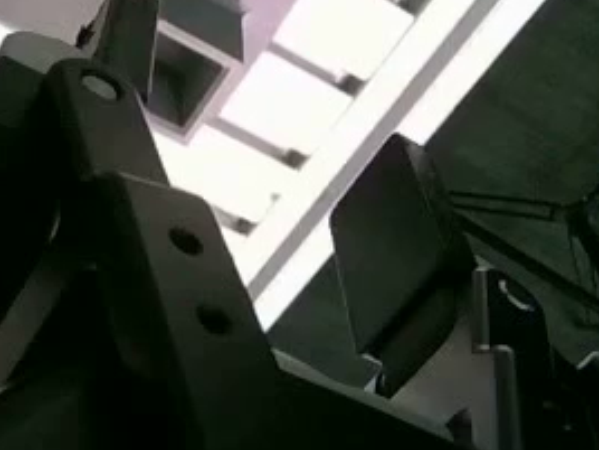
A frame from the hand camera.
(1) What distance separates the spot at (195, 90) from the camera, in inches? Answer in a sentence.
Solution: Measured from the camera, the spot at (195, 90) is 12.0in away.
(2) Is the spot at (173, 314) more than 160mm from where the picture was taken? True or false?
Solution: False
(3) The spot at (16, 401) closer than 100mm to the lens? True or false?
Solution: True
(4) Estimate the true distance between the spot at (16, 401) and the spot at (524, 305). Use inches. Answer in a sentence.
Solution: The Euclidean distance from the spot at (16, 401) to the spot at (524, 305) measures 3.0in.
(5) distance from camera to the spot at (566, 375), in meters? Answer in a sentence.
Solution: The camera is separated from the spot at (566, 375) by 0.119m.
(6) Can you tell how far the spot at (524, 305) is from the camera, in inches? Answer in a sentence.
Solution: The z-distance from the camera to the spot at (524, 305) is 5.0in.
